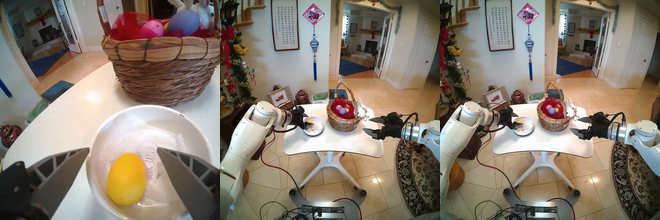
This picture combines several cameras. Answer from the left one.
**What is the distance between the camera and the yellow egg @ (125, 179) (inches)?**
Around 4.2 in.

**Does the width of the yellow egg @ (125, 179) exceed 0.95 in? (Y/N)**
Y.

